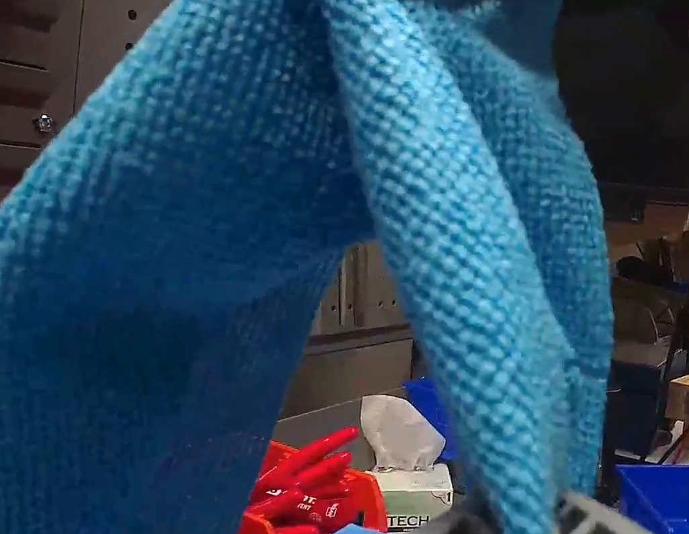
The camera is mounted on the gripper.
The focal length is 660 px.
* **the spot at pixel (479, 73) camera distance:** 0.12 metres.
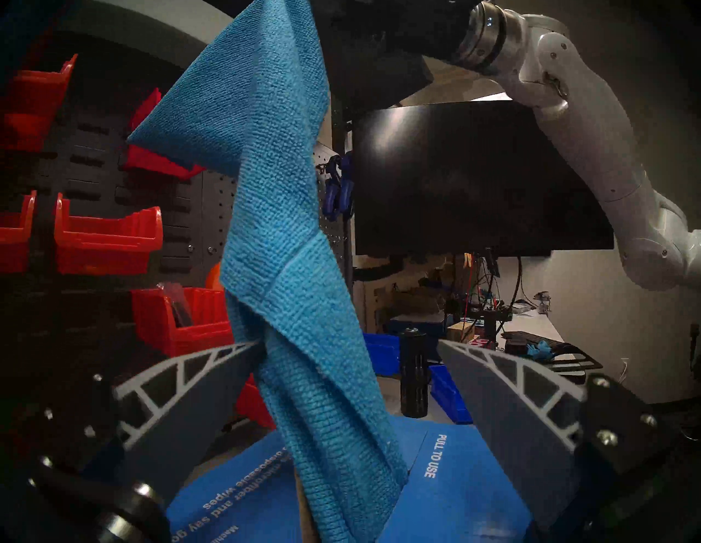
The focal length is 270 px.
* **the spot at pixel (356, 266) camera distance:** 0.90 metres.
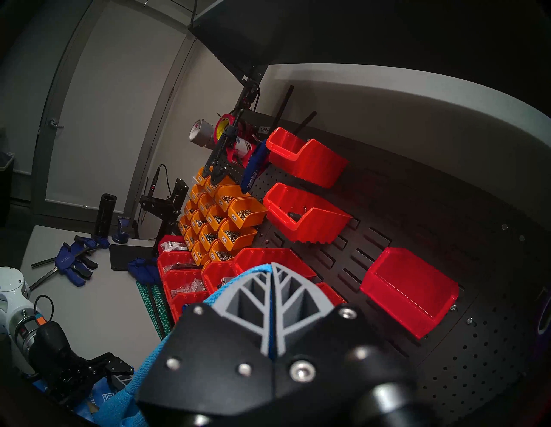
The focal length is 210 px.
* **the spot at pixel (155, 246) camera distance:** 0.87 metres.
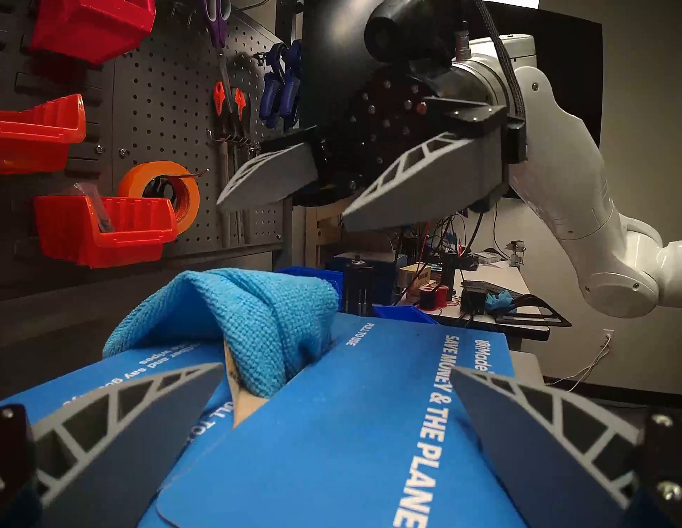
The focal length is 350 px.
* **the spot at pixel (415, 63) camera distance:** 0.18 metres.
